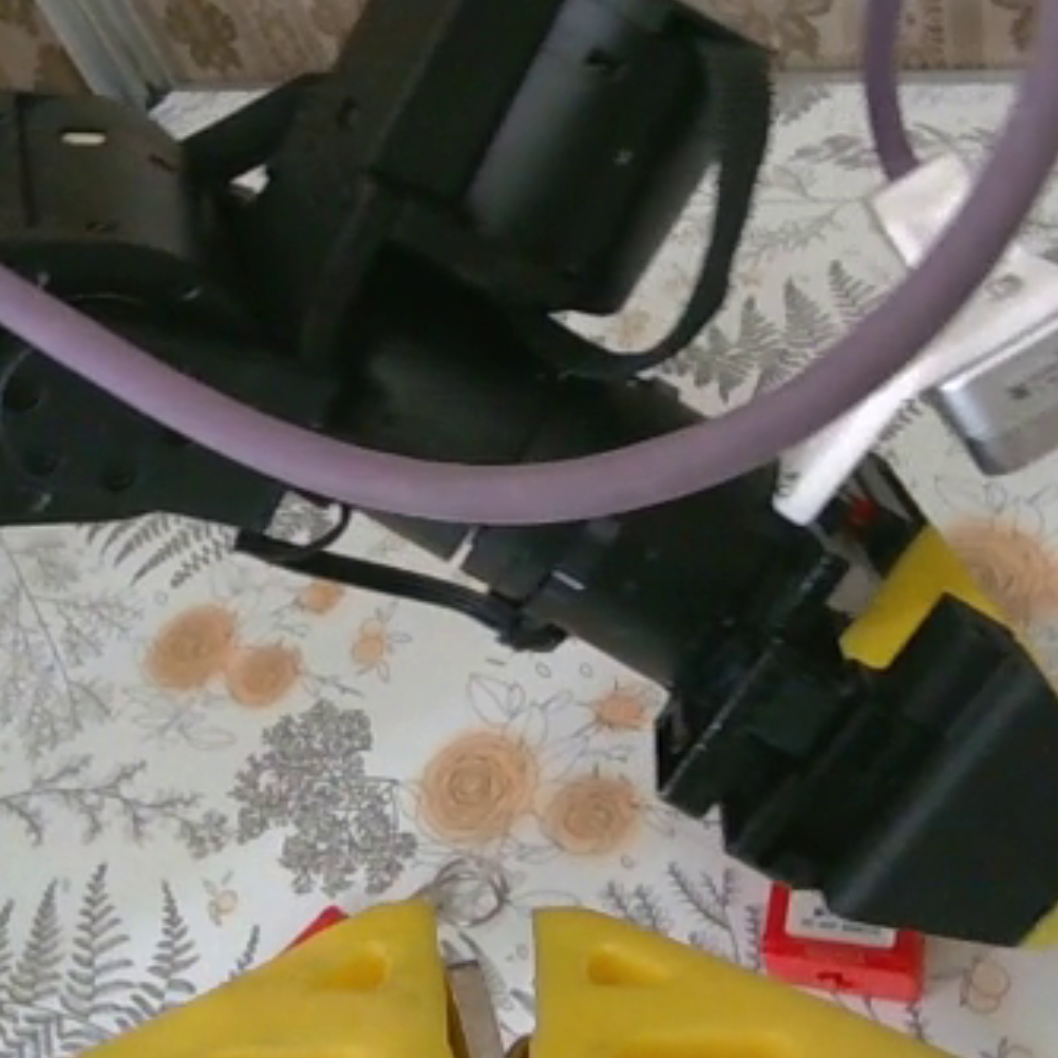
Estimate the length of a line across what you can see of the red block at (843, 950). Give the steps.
Actual span ≈ 4.0 cm
Opposite edges: (764, 928), (923, 974)
Span in the image = √((923 - 764)² + (974 - 928)²) = 166 px
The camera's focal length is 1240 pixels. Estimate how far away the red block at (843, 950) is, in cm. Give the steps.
Depth = focal length × actual span / span in the image = 1240 × 4.0 / 166 = 29.9 cm
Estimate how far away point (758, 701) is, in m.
0.231
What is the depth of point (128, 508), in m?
0.216
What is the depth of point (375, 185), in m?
0.212
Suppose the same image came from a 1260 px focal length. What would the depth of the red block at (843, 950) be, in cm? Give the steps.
Depth = focal length × actual span / span in the image = 1260 × 4.0 / 166 = 30.4 cm
